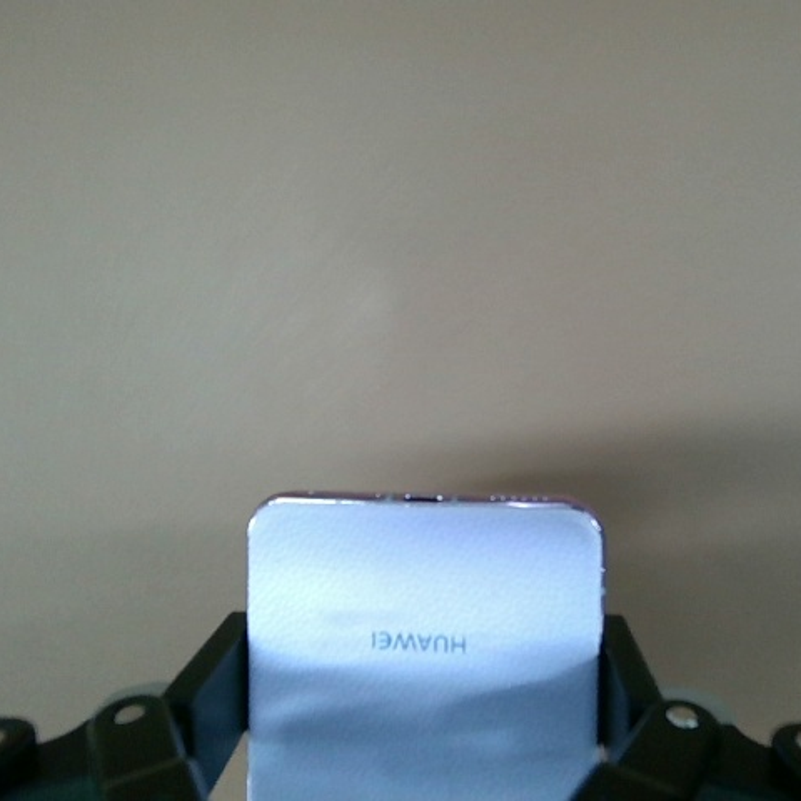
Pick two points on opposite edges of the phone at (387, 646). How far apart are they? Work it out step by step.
Physical size ≈ 7.3 cm
Edges: (249, 646), (598, 646)
Size in pixels = 598 - 249 = 349 px
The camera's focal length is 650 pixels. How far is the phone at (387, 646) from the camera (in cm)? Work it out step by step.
Depth = focal length * physical size / size in pixels = 650 * 7.3 / 349 = 13.6 cm
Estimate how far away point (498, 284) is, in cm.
26.5
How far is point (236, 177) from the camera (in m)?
0.26
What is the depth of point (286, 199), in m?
0.26
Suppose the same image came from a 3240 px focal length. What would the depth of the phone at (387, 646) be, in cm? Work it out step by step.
Depth = focal length * physical size / size in pixels = 3240 * 7.3 / 349 = 67.8 cm
